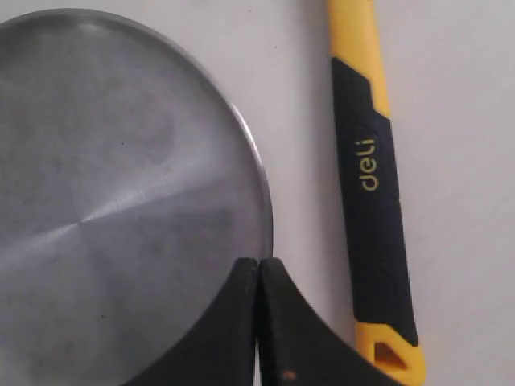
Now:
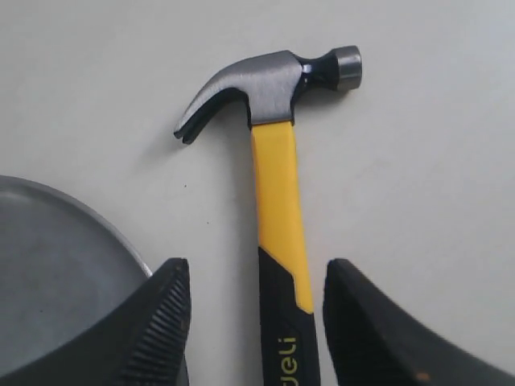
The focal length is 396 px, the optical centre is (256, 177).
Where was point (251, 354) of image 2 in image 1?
[324, 170]
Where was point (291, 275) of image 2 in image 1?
[367, 80]
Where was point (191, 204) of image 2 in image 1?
[258, 30]
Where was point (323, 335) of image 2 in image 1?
[396, 148]
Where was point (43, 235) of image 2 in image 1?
[116, 70]
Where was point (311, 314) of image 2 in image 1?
[388, 121]
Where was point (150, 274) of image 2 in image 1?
[223, 97]
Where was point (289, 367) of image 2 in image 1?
[368, 166]
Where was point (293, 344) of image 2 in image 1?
[371, 145]
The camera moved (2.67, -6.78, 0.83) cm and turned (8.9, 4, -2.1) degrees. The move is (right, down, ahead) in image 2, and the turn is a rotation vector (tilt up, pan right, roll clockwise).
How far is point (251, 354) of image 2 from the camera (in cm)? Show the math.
In image 1: (324, 170)
Lens distortion: small
Without the rotation = (324, 170) rotated by (-8.9, -4, 2.1) degrees = (295, 234)
Parallax in y = 234 − 354 = -120 px
Pixels from centre = 234 − 177 = 57 px
Depth = (focal length × move down − pixels from centre × move ahead) / parallax = (396 × (-6.78) − 57 × 0.83) / (-120) = (-2684.88 − 47.31) / (-120) = -2732.19 / (-120) = 22.8 cm
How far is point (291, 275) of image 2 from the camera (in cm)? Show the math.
In image 1: (367, 80)
Lens distortion: small
Without the rotation = (367, 80) rotated by (-8.9, -4, 2.1) degrees = (338, 148)
Parallax in y = 148 − 275 = -127 px
Pixels from centre = 148 − 177 = -29 px
Depth = (focal length × move down − pixels from centre × move ahead) / parallax = (396 × (-6.78) − (-29) × 0.83) / (-127) = (-2684.88 − (-24.07)) / (-127) = -2660.81 / (-127) = 21.0 cm
